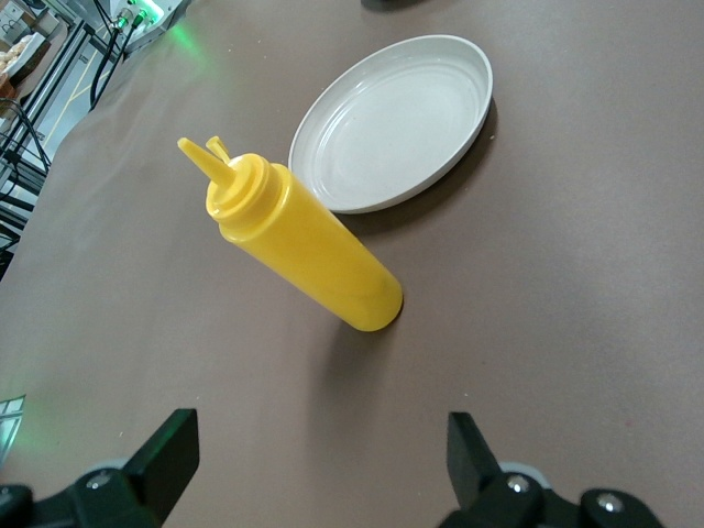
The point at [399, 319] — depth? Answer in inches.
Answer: 11.7 inches
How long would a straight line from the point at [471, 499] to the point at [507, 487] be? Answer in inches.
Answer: 0.7 inches
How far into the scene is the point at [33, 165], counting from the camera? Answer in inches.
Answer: 57.5 inches
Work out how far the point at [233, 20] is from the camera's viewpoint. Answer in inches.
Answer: 30.6 inches
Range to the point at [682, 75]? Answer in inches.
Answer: 11.0 inches
